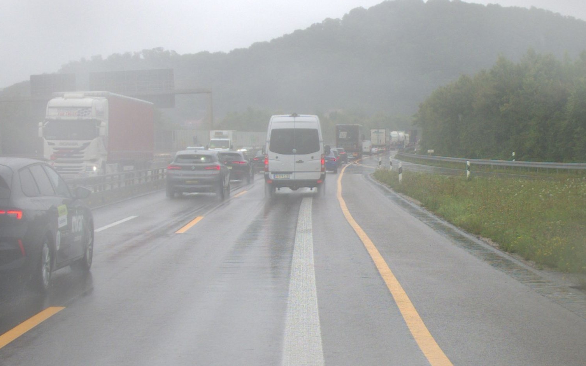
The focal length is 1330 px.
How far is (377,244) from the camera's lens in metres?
21.7

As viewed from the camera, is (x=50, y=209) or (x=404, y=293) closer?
(x=50, y=209)

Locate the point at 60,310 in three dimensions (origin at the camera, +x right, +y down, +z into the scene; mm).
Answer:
(-2235, 1221, 12840)

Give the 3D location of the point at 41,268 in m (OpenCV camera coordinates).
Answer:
(-2.42, 0.83, 12.87)

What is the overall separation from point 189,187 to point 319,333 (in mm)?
29868

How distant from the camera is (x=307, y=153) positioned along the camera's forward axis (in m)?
41.7

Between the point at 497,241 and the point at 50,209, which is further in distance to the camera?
the point at 497,241

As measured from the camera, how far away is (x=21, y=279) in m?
12.8

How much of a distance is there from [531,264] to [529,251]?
1.20m

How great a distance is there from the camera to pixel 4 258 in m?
12.8

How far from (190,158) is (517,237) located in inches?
766

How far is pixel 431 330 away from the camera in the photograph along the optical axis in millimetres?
11382

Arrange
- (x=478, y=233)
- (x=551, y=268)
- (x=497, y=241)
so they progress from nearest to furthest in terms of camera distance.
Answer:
(x=551, y=268)
(x=497, y=241)
(x=478, y=233)

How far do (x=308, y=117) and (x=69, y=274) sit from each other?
88.0 ft

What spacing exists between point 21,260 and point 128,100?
4889 cm

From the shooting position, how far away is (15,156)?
12916mm

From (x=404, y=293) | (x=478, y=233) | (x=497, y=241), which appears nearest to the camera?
(x=404, y=293)

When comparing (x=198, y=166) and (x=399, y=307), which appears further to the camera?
(x=198, y=166)

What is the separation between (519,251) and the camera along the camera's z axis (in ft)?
69.5

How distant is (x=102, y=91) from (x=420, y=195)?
21028 millimetres

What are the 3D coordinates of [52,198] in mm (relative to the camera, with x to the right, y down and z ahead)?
(-2330, 146, 12911)

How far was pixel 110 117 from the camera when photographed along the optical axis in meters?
58.0

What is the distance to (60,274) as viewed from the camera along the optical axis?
12930 mm
